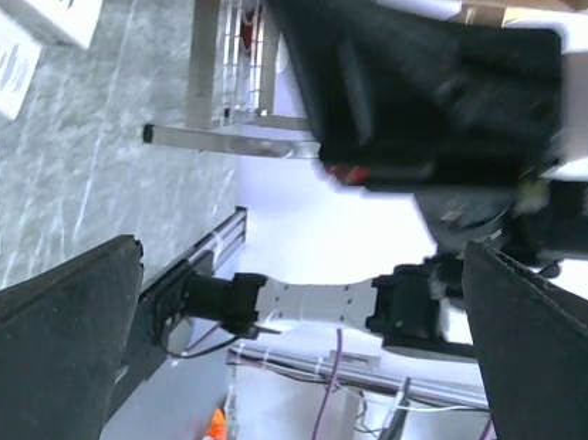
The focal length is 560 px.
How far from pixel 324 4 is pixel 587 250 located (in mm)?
181

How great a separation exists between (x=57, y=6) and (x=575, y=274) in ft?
3.093

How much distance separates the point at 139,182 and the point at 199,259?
245 millimetres

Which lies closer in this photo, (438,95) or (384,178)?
(438,95)

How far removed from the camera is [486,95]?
201mm

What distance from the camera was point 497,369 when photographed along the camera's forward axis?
117 millimetres

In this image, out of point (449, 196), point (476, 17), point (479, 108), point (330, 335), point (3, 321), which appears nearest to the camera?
point (3, 321)

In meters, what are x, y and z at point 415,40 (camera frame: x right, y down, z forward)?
(0.044, -0.066, 0.198)

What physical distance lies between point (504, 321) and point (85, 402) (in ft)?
0.289

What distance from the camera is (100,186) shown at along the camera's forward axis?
0.564 metres

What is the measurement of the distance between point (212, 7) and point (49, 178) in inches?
9.69

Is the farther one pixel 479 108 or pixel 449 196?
pixel 449 196

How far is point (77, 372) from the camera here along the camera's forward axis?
0.377ft

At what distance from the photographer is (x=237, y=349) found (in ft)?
3.834

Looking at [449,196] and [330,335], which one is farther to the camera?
[330,335]

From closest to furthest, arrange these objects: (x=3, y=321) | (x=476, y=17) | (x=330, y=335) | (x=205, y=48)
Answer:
(x=3, y=321)
(x=476, y=17)
(x=205, y=48)
(x=330, y=335)

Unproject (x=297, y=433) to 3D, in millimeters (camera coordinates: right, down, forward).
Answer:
(9, 453, 1210)

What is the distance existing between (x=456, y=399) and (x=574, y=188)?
89.1cm

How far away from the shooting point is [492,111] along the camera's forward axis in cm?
20.0

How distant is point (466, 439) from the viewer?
1154 millimetres

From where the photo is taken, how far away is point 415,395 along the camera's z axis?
1075 millimetres

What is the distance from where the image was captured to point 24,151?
444mm

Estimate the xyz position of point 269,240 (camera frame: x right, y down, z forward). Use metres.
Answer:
(-0.048, 0.039, 1.112)
